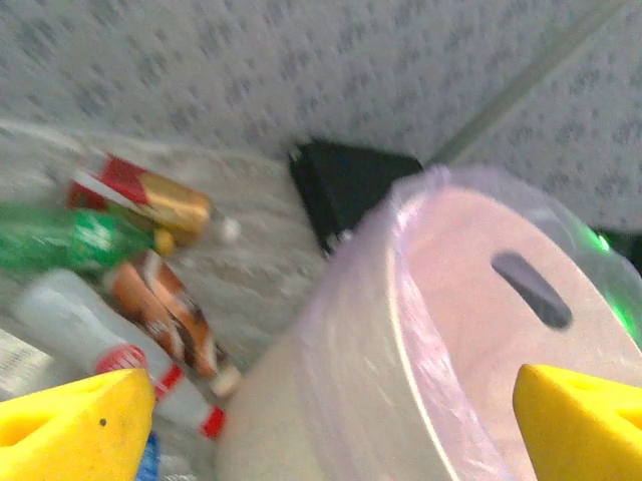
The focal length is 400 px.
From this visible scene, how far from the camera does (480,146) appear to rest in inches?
31.80

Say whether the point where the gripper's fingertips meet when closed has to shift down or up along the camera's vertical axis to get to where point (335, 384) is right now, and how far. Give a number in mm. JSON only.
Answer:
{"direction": "down", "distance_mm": 32}

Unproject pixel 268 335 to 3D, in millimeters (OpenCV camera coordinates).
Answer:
(-71, 116, 483)

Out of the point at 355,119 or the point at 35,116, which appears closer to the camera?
the point at 35,116

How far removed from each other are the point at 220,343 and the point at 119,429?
1.246ft

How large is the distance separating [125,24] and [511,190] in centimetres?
43.6

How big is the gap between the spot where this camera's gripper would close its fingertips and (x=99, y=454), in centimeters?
4.8

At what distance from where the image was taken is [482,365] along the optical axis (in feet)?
1.232

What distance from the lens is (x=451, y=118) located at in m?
0.779

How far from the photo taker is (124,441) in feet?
0.270

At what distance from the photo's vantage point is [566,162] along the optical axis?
68.2cm

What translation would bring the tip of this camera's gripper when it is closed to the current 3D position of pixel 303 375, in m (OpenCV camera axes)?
(-0.013, 0.036, 0.116)

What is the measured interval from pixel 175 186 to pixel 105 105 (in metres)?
0.171

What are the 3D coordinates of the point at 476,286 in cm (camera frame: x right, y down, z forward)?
(13.8, 4.1, 35.8)

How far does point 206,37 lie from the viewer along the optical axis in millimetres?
474

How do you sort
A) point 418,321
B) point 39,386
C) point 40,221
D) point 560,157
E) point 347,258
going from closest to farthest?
point 418,321, point 347,258, point 39,386, point 40,221, point 560,157

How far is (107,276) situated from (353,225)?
1.082 ft

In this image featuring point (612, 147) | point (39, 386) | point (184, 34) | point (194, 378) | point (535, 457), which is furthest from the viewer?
point (612, 147)

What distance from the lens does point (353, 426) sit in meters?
0.175

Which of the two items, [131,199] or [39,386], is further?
[131,199]

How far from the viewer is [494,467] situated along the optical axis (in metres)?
0.148

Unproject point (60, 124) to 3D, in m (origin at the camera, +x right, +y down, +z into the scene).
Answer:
(-0.337, -0.148, 0.494)

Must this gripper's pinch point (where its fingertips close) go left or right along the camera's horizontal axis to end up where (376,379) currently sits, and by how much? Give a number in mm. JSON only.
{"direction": "right", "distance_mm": 21}

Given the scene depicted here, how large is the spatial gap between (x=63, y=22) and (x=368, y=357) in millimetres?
470

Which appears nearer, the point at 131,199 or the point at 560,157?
the point at 131,199

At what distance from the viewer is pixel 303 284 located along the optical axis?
0.557 metres

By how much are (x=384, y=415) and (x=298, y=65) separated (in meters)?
0.509
